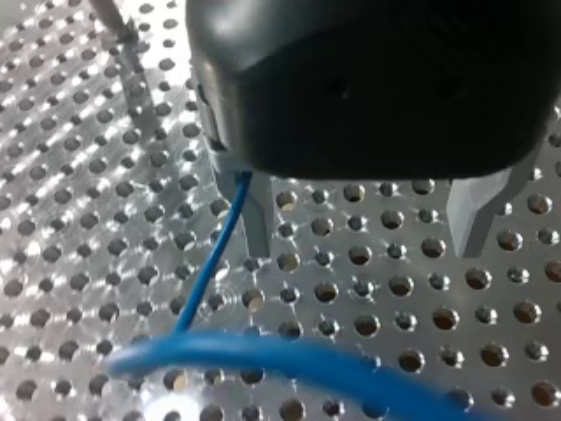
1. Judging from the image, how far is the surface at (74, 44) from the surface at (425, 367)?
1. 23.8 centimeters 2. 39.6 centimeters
1
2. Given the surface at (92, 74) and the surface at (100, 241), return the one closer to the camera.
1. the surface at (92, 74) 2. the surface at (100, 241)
2
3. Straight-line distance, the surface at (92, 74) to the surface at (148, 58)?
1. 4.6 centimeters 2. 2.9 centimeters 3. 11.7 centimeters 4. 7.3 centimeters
2
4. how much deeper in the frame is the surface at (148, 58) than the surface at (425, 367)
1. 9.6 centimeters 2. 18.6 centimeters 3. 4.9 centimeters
1
